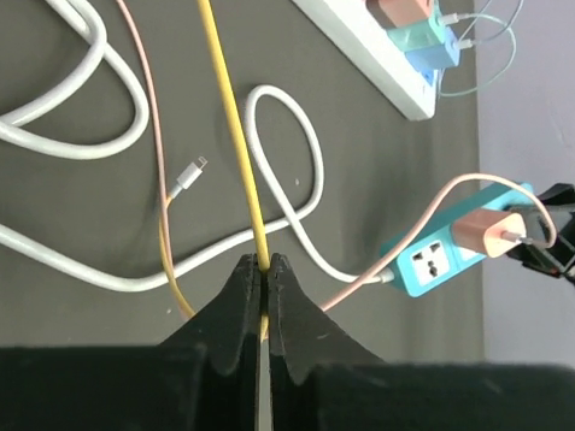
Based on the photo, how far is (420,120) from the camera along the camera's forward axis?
59.6 centimetres

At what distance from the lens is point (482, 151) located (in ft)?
2.773

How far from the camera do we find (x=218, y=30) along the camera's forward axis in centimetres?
31.5

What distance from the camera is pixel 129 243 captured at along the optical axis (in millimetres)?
260

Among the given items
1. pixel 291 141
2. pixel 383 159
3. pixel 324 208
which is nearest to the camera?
pixel 291 141

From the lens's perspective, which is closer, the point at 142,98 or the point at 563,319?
the point at 142,98

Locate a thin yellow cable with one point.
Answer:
[223, 83]

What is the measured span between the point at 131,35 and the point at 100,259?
12.7 centimetres

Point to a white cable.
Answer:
(304, 157)

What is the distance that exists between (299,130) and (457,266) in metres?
0.198

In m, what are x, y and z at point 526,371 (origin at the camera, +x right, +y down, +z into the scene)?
(0.017, 0.011, 0.034)

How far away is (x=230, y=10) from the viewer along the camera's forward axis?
32.3cm

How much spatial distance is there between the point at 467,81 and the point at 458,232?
1.356 ft

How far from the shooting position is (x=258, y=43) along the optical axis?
34.7cm

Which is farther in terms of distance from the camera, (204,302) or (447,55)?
(447,55)

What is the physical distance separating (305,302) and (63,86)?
17.4cm

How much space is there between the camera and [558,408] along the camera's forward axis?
3.3 centimetres

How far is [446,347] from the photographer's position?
671mm

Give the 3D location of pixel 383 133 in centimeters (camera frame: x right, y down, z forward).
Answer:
(10.4, -8.9, 51.4)
